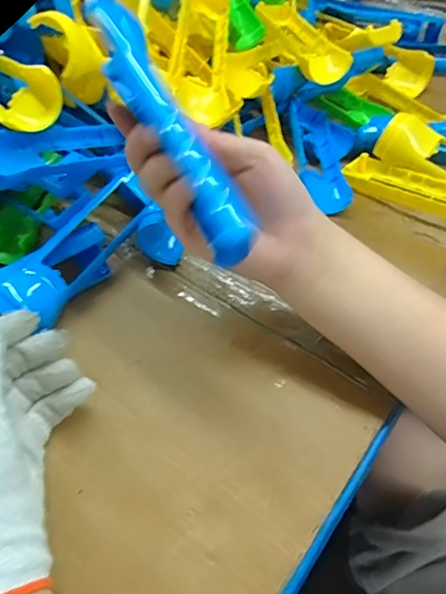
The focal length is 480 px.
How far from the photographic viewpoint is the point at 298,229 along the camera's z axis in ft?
0.925

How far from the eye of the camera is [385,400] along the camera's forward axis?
0.323 metres

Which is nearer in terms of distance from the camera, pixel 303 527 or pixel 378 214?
pixel 303 527

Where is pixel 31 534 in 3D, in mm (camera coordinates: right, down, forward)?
(-99, 123, 246)

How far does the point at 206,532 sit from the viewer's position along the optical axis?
286 millimetres

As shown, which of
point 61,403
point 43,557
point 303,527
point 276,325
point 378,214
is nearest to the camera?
point 43,557

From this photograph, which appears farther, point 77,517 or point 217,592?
point 77,517

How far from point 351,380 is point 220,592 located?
15.6 centimetres

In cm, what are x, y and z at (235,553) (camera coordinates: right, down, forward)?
(0.7, 15.1, 27.8)

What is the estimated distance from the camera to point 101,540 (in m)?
0.286

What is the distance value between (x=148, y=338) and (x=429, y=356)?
0.199 m

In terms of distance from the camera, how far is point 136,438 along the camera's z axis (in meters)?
0.319

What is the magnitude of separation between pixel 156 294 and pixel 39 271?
0.090 metres

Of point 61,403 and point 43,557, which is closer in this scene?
point 43,557

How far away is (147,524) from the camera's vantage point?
0.950 feet

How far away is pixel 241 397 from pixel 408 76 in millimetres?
466

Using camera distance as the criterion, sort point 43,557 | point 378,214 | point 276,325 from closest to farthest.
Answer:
point 43,557
point 276,325
point 378,214

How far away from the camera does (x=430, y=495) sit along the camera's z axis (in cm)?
44.6

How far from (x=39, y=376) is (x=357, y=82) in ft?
1.667

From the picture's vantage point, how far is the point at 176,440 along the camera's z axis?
31.7cm

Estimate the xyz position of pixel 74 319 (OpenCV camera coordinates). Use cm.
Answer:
(-11.6, 1.7, 37.3)

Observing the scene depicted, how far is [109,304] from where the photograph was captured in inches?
15.08

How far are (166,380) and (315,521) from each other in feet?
0.446
